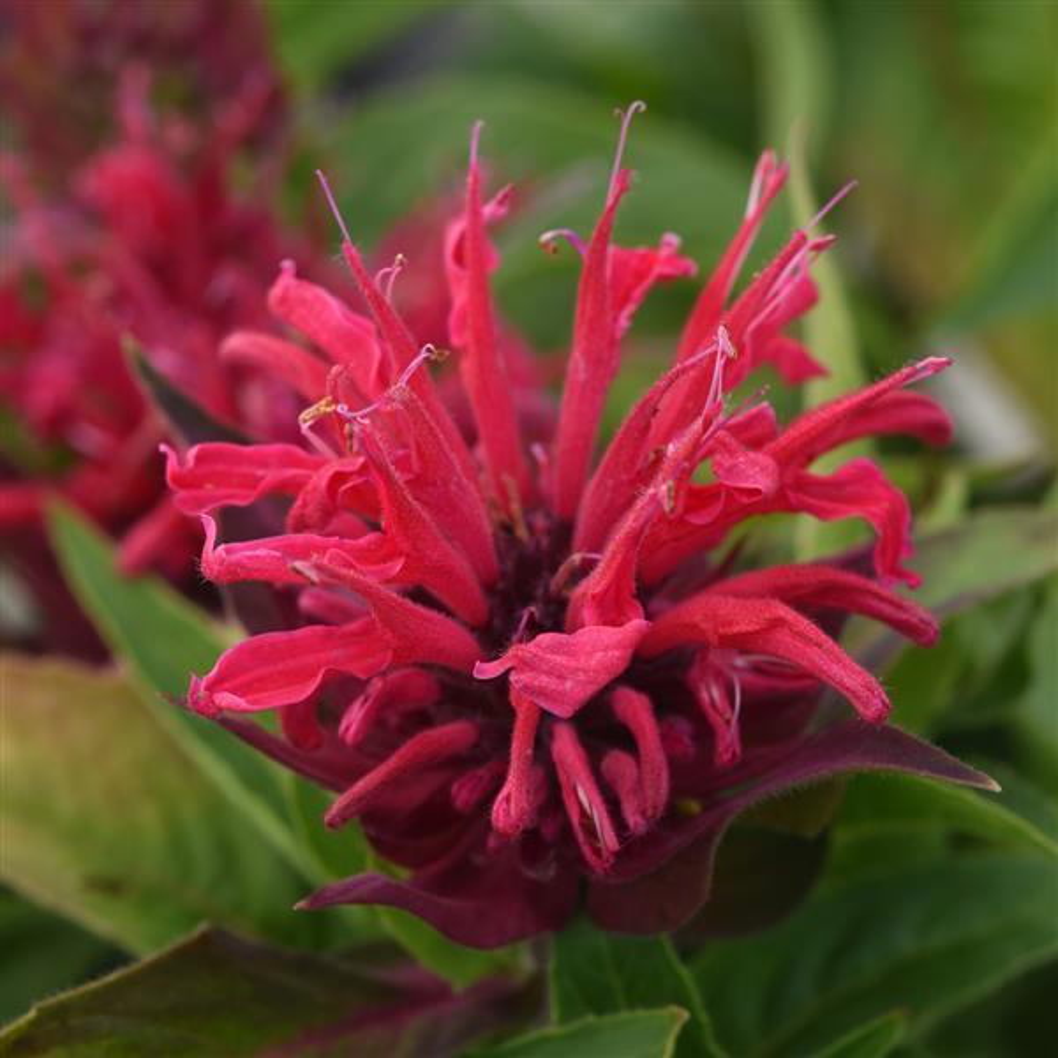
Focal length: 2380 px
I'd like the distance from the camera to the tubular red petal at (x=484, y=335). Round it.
The camera is 6in from the tubular red petal at (x=484, y=335).
